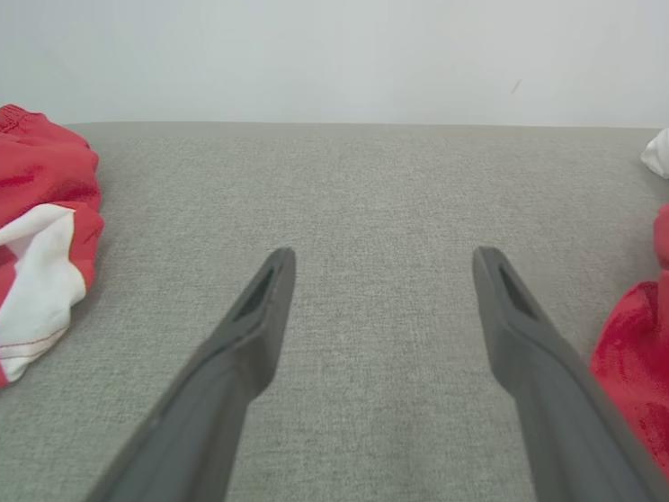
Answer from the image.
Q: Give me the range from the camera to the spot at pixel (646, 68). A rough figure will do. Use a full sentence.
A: The spot at pixel (646, 68) lies at roughly 556 millimetres from the camera.
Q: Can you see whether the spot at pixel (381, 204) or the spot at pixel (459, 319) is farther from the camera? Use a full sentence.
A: As for the spot at pixel (381, 204) and the spot at pixel (459, 319), the farther away is the spot at pixel (381, 204).
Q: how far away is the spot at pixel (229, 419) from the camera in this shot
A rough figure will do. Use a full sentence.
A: The camera is separated from the spot at pixel (229, 419) by 75 millimetres.
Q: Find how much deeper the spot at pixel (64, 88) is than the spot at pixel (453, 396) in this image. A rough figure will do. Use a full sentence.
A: Behind the spot at pixel (453, 396), at a greater camera distance, sits the spot at pixel (64, 88), by 400 millimetres.
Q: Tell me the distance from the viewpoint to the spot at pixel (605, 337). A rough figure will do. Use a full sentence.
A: The range from the camera to the spot at pixel (605, 337) is 181 millimetres.
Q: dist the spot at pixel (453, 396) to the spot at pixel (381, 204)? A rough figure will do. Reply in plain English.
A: Straight-line distance, the spot at pixel (453, 396) to the spot at pixel (381, 204): 147 millimetres.
